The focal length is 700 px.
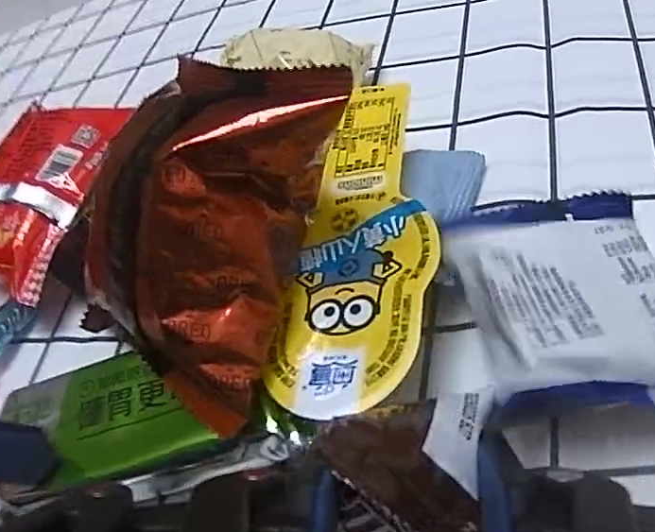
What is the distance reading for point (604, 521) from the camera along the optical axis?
0.08 m

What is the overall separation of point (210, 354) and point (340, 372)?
34 mm

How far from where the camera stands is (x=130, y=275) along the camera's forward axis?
182 mm

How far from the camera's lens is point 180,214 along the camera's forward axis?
17.5 cm

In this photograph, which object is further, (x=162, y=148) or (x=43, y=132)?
(x=43, y=132)

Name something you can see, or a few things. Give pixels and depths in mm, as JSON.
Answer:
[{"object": "minion pouch", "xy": [351, 299], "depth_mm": 192}, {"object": "small dark-brown chocolate wrapper", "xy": [396, 487], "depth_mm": 122}, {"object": "white-and-blue packet", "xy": [577, 299], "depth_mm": 175}]

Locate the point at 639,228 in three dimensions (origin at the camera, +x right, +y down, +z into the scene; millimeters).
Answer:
(97, -12, 205)

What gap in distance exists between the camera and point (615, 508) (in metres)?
0.08

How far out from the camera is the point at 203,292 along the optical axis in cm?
18.0

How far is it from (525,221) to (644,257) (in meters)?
0.04

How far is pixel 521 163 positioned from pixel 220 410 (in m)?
0.14

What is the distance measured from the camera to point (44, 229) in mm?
266

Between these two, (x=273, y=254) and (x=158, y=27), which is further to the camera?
(x=158, y=27)

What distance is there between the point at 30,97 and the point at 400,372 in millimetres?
353

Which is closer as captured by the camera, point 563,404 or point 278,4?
point 563,404

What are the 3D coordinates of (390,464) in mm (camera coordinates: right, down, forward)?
(11, 36, 124)

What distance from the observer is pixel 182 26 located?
0.41 m

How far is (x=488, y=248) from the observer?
0.20 meters
